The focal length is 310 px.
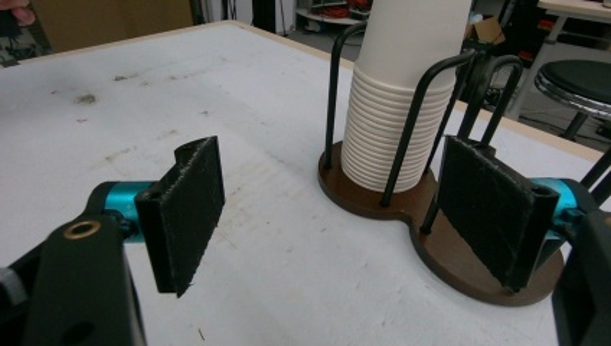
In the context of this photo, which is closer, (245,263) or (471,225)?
(471,225)

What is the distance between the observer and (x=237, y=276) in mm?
213

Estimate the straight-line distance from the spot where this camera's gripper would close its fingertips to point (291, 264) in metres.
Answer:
0.125

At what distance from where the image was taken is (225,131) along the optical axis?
1.146 feet

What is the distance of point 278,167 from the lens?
304 mm

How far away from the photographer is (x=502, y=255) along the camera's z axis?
8.2 centimetres

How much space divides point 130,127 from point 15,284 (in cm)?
32.5

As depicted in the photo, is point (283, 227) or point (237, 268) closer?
point (237, 268)

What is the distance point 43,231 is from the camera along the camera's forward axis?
9.28 inches

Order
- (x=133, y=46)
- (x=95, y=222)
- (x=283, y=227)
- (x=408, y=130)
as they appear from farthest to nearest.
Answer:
(x=133, y=46), (x=283, y=227), (x=408, y=130), (x=95, y=222)

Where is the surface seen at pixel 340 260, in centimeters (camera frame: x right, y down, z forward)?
(2.6, 6.3, 22.6)

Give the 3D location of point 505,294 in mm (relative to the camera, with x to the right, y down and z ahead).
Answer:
(128, 78, 199)

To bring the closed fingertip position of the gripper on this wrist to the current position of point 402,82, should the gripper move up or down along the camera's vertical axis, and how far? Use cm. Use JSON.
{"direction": "up", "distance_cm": 6.8}

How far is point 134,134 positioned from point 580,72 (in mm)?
1106

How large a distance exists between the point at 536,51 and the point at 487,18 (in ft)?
1.390

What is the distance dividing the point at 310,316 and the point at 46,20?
1.976 metres

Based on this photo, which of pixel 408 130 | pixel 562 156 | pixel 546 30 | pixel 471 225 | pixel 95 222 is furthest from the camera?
pixel 546 30

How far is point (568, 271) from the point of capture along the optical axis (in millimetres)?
69

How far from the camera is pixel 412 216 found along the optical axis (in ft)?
0.806

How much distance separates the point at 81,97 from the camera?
1.303 feet

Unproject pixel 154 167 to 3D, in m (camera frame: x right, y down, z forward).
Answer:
(-0.142, -0.005, 0.297)

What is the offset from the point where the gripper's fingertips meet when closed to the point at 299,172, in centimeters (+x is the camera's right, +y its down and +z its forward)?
(-1.4, -1.0, 18.8)

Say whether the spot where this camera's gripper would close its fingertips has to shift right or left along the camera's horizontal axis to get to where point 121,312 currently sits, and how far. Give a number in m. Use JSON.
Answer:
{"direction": "left", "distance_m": 0.037}

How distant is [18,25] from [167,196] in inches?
15.18

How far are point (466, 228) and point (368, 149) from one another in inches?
5.96

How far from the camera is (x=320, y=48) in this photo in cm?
259.7
